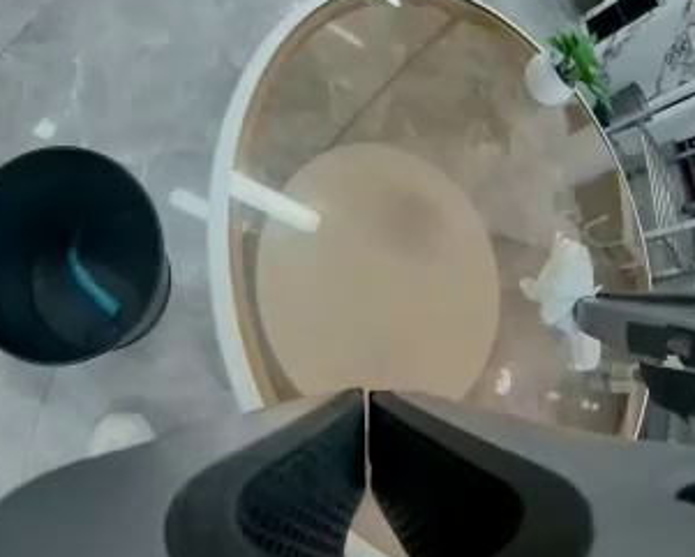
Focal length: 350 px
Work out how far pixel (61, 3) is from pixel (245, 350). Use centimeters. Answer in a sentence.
The straight-line distance between pixel (61, 3) and pixel (245, 350) is 82.2 cm.
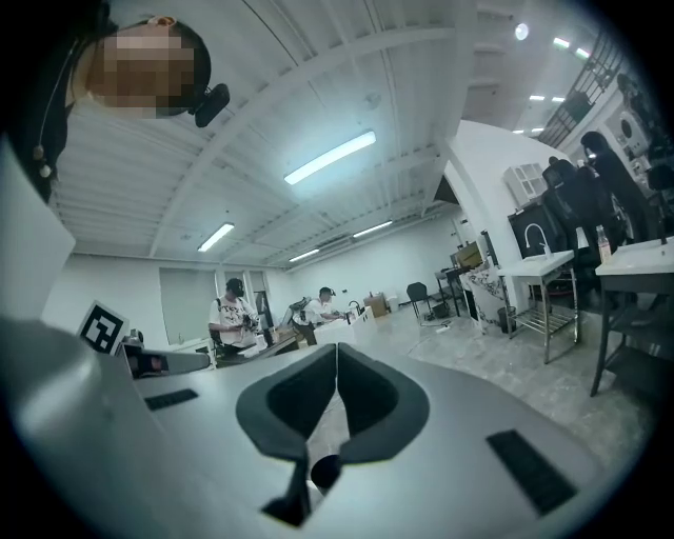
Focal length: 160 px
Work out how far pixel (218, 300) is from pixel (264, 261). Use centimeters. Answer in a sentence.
The straight-line distance between pixel (218, 300) and pixel (264, 261) is 332.1 cm.
